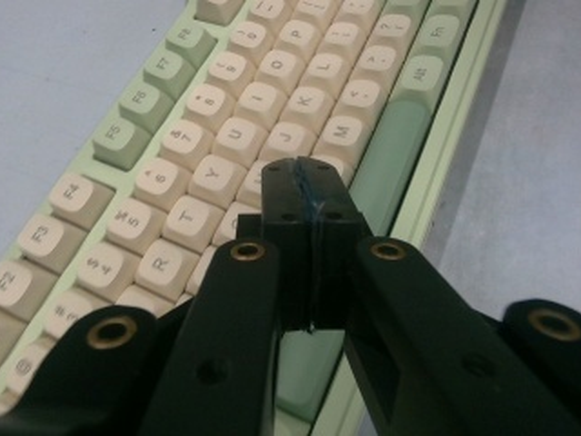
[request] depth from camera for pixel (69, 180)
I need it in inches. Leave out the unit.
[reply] 5.7
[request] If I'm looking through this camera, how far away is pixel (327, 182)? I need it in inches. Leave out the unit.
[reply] 3.9
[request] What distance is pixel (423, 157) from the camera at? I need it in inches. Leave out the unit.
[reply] 5.8
